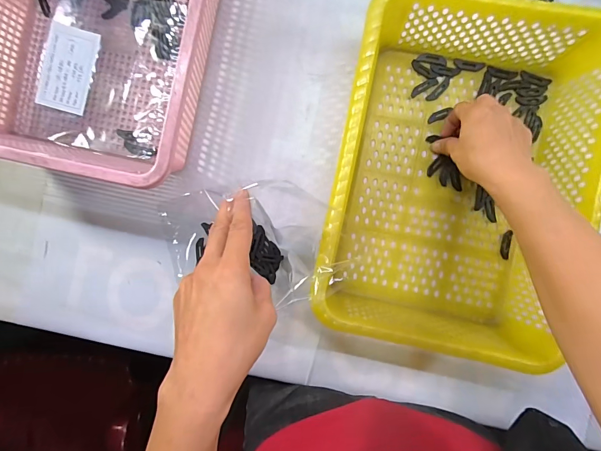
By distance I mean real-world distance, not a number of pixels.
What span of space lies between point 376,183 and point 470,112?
0.409ft

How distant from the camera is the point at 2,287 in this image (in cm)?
45.4

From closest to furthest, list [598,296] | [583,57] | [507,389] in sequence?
[598,296] → [583,57] → [507,389]

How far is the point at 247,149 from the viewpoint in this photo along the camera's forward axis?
0.456m

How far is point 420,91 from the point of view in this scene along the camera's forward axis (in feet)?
1.468

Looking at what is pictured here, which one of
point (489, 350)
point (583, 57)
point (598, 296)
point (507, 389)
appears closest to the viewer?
point (598, 296)

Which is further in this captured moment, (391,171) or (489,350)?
(391,171)

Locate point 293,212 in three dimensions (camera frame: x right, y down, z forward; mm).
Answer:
(-10, -16, 442)

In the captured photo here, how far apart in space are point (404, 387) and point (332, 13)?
472mm

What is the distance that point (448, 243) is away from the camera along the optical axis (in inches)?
17.52

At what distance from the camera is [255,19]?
1.501 ft

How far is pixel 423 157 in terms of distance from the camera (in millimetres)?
447

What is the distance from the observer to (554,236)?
0.955ft

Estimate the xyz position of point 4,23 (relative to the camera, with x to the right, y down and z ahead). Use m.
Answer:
(-0.379, -0.258, 0.436)

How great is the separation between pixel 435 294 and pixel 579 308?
0.582 feet

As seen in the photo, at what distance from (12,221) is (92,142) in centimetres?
15.8

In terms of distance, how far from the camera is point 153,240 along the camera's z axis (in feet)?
1.503

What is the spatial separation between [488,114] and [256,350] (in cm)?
31.9

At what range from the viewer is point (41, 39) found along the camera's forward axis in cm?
46.4

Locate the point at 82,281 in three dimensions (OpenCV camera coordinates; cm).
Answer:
(-29.1, 7.5, 45.5)

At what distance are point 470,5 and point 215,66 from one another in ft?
0.962

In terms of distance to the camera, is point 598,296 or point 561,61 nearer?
point 598,296

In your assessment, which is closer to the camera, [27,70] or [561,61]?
[561,61]
